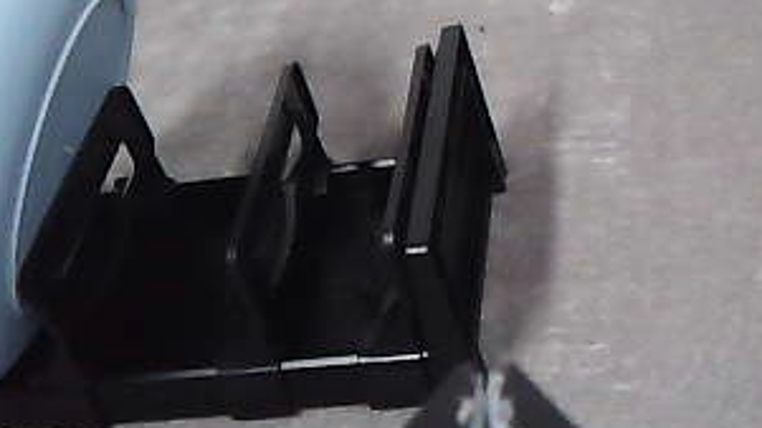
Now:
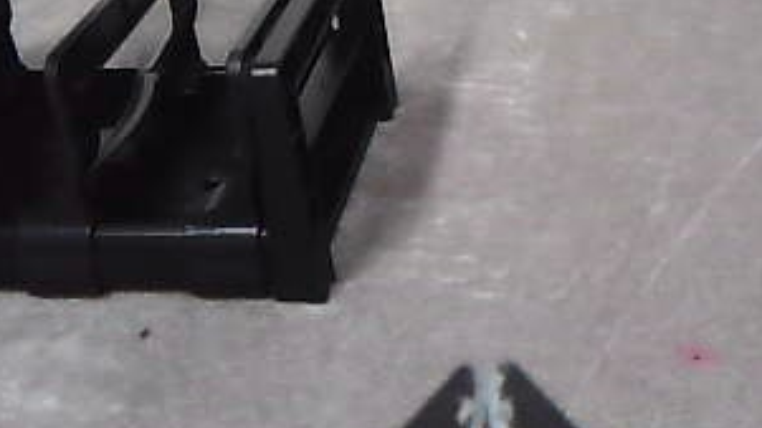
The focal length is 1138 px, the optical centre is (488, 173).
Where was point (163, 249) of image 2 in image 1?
[341, 374]
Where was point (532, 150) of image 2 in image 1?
[639, 216]
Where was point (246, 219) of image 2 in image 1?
[409, 345]
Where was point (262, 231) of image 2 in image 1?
[423, 354]
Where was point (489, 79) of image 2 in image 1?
[586, 135]
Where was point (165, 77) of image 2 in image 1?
[301, 187]
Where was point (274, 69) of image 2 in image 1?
[424, 246]
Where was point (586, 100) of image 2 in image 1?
[679, 150]
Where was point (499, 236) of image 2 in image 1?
[625, 318]
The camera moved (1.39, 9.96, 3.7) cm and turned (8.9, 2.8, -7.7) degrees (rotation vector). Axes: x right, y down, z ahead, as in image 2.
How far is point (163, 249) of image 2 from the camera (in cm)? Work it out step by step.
Match in image 1: (341, 374)
Lens distortion: small
Without the rotation = (341, 374) rotated by (-8.9, -2.8, 7.7) degrees = (238, 538)
Parallax in y = 538 - 249 = 289 px
Pixels from centre = 538 - 173 = 365 px
Depth = (focal length * move down - pixels from centre * move ahead) / parallax = (1138 * 9.96 - 365 * 3.7) / 289 = (11334.48 - 1350.5) / 289 = 9983.98 / 289 = 34.5 cm
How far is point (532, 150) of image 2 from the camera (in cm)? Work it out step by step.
Match in image 1: (639, 216)
Lens distortion: small
Without the rotation = (639, 216) rotated by (-8.9, -2.8, 7.7) degrees = (566, 411)
Parallax in y = 411 - 150 = 261 px
Pixels from centre = 411 - 173 = 238 px
Depth = (focal length * move down - pixels from centre * move ahead) / parallax = (1138 * 9.96 - 238 * 3.7) / 261 = (11334.48 - 880.6) / 261 = 10453.88 / 261 = 40.1 cm
